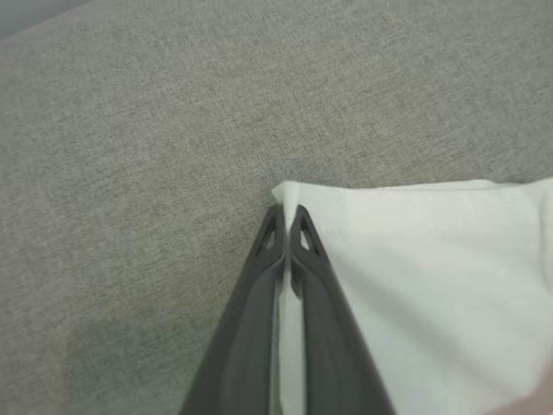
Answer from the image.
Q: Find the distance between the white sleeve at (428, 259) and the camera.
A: It's roughly 11.4 centimetres from the lens.
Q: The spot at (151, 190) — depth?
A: I'd estimate 11.5 centimetres.
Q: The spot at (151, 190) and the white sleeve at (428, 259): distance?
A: About 11.7 centimetres.
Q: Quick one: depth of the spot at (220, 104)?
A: 12.2 centimetres or so.
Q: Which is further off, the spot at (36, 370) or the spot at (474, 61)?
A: It would be the spot at (474, 61).
